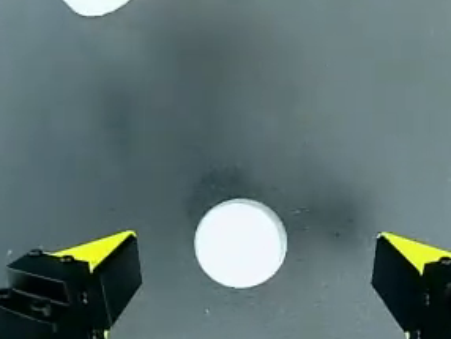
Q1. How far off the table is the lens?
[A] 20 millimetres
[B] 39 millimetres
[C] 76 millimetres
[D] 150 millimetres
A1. D

